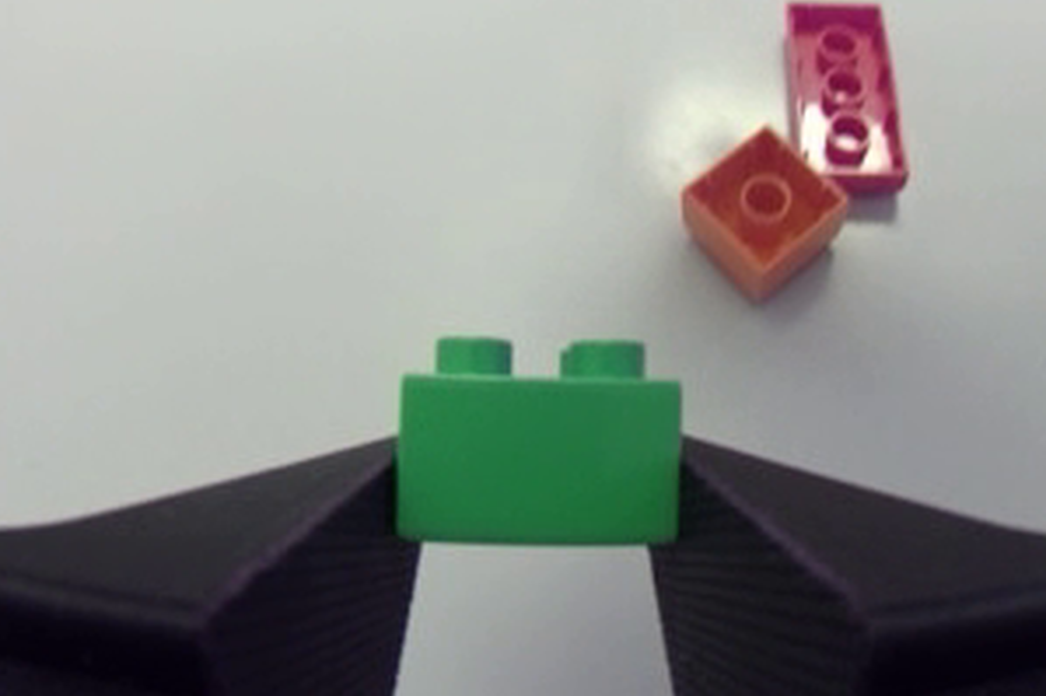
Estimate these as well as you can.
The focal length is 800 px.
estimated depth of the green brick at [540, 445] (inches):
4
